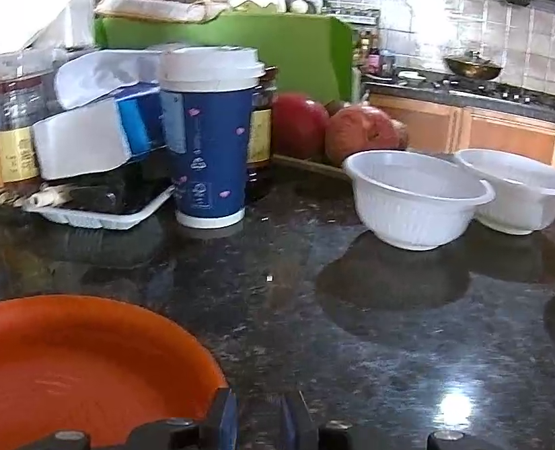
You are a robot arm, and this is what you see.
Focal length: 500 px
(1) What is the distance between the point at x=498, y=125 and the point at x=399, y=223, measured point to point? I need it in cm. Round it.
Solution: 248
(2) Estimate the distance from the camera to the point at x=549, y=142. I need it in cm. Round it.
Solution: 249
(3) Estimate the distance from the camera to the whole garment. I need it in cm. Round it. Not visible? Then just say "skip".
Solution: skip
